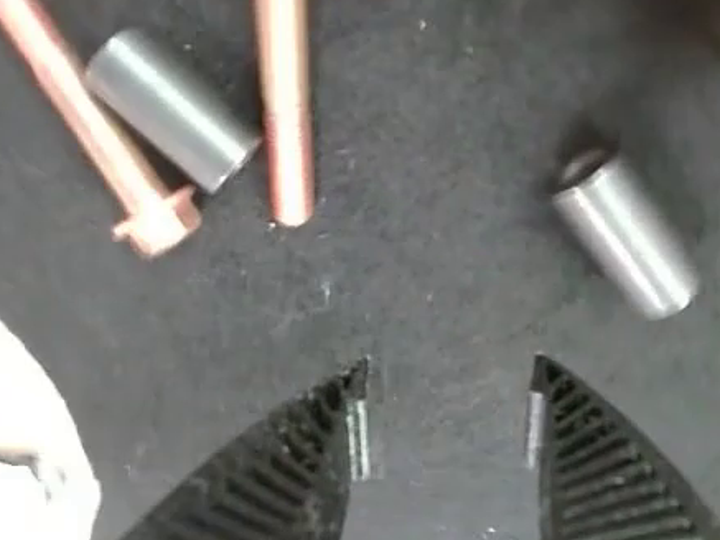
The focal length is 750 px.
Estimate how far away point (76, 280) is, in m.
0.205
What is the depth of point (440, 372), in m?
0.203
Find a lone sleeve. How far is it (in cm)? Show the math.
Position in the image: (626, 237)
Edge pixels: (571, 156), (681, 310)
Apparent size = sqrt((681 - 571)^2 + (310 - 156)^2) = 189 px
Physical size ≈ 4.7 cm
Depth = focal length * physical size / apparent size = 750 * 4.7 / 189 = 18.7 cm
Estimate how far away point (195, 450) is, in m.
0.230
